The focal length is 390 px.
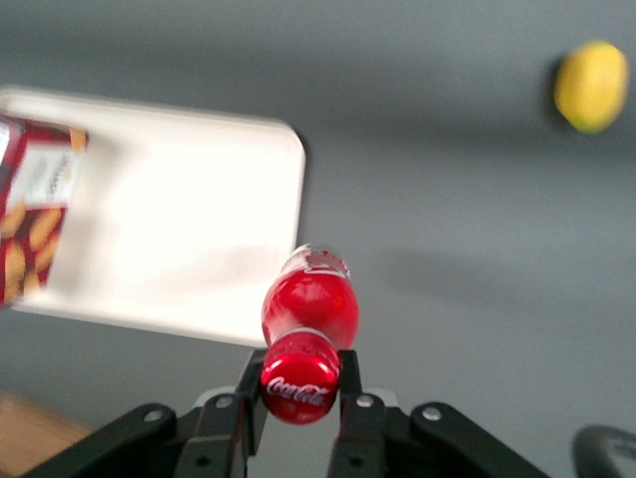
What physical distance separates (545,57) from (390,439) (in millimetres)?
470

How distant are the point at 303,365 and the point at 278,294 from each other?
0.201 ft

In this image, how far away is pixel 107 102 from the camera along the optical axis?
0.451 metres

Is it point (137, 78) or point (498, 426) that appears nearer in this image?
point (137, 78)

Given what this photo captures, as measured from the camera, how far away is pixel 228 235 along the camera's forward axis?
1.528ft

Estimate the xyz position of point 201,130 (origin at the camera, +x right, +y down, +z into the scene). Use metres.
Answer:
(-0.135, -0.126, 0.449)

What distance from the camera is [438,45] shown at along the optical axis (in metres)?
0.421

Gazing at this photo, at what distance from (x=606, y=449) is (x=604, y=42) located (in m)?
0.491

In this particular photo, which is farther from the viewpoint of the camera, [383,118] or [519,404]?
[519,404]

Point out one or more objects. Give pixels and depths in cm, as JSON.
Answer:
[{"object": "coke bottle", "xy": [309, 311], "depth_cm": 17.1}]

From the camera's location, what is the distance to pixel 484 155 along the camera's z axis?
1.431 feet

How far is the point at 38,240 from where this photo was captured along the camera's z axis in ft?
1.433

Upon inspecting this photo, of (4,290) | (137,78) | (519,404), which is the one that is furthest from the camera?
(519,404)

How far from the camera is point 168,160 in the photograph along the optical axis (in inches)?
17.98

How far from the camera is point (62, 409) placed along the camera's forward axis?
1.709ft

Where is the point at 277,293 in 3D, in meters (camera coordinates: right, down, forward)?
(-0.019, 0.026, 0.183)

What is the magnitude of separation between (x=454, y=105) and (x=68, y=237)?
19.19 inches

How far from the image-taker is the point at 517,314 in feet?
1.517
